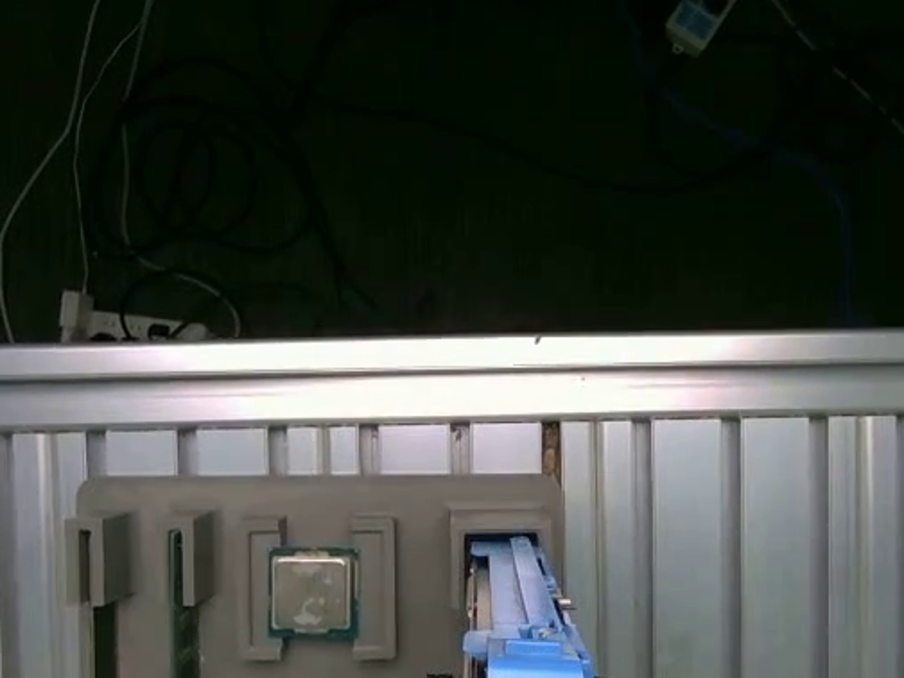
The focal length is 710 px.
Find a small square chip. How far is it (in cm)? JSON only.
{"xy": [312, 591], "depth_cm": 29.2}
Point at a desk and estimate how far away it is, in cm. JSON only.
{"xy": [772, 533], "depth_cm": 31.8}
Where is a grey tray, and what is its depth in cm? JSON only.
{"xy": [411, 506], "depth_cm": 30.5}
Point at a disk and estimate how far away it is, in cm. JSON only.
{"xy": [513, 594], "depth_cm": 19.1}
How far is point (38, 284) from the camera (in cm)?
113.3
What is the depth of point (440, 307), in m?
1.138
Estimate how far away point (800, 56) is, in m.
1.139
